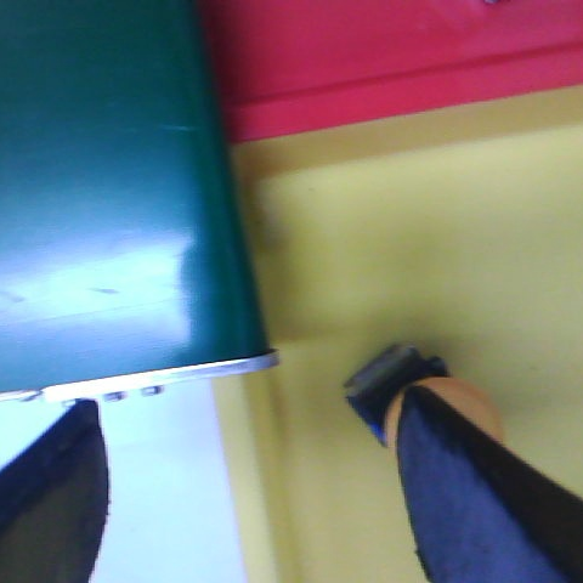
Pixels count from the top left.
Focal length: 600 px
Q: Is the red tray @ (303, 66) further left than the gripper is?
A: No.
Q: Give me the range from the camera to the red tray @ (303, 66). Answer in centimetres.
A: About 26.5 cm.
Q: gripper cam: up or down to line up with the red tray @ (303, 66)?
A: Up.
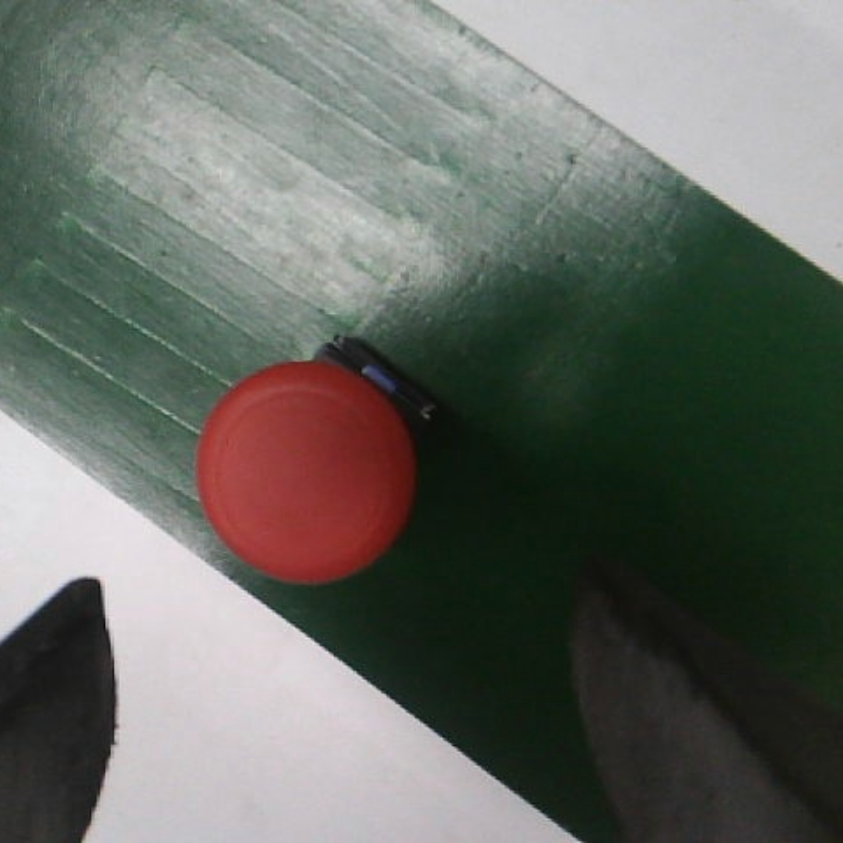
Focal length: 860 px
Q: Give me the range from the camera to the red button @ (306, 448). Answer in centimetres.
A: About 14.6 cm.
Q: gripper cam: up or down to line up with the red button @ (306, 448)?
A: Up.
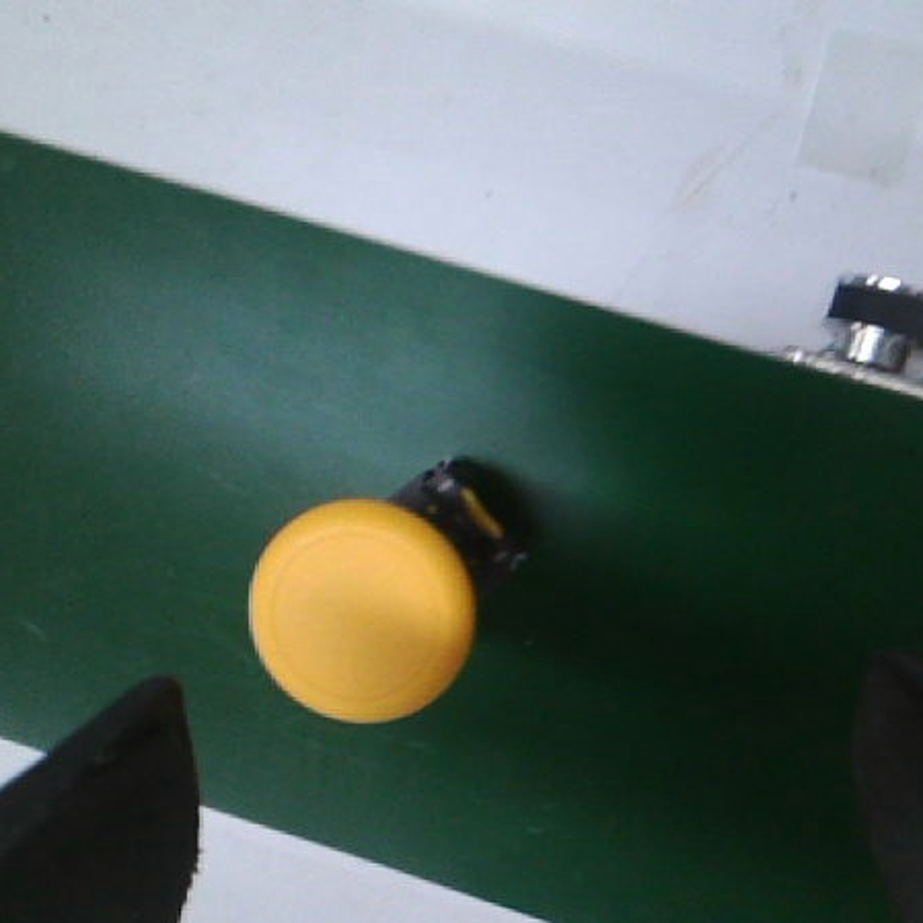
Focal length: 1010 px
Q: Give me the range from the camera to the yellow button @ (360, 601). Answer in centimetres.
A: About 16.5 cm.
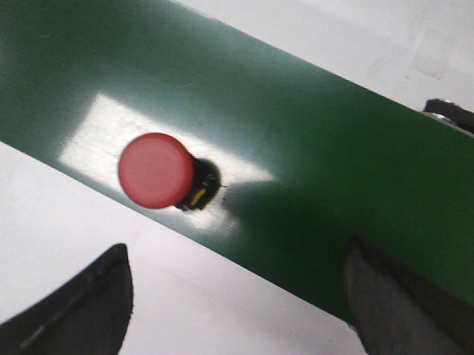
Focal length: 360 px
Q: Give me the range from the camera to the red button @ (167, 170). Answer in centimetres.
A: About 11.7 cm.
